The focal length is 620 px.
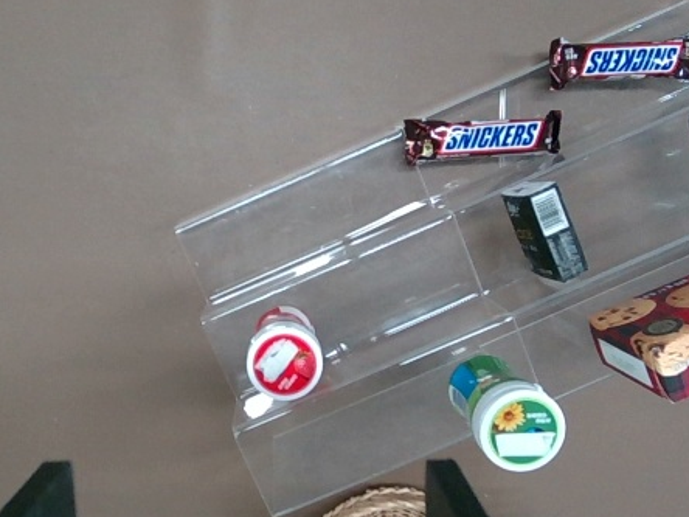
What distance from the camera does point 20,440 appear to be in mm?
581

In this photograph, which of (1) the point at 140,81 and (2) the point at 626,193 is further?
(2) the point at 626,193

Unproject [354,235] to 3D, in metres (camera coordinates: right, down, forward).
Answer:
(0.009, -0.022, 0.579)

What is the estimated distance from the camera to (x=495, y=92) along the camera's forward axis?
1.908 ft

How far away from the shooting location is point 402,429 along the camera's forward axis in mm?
512

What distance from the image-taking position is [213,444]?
59.7 cm

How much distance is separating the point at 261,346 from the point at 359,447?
6.44 inches

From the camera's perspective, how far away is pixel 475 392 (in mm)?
376

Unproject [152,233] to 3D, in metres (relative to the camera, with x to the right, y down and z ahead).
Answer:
(-0.180, -0.023, 0.567)

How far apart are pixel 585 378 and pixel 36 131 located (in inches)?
20.32

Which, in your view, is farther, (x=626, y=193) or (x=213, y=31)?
(x=626, y=193)

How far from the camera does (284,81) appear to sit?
0.563 m

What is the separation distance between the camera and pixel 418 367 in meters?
0.570

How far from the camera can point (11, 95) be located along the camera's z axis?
1.778ft

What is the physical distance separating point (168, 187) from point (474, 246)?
293 millimetres

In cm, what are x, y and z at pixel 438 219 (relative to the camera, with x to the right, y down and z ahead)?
(8.4, -3.5, 56.4)

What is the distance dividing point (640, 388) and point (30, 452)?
593 millimetres

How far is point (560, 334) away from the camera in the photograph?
20.18 inches

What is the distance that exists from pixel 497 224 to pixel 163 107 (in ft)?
1.082

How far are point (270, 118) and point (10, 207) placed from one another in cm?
25.7
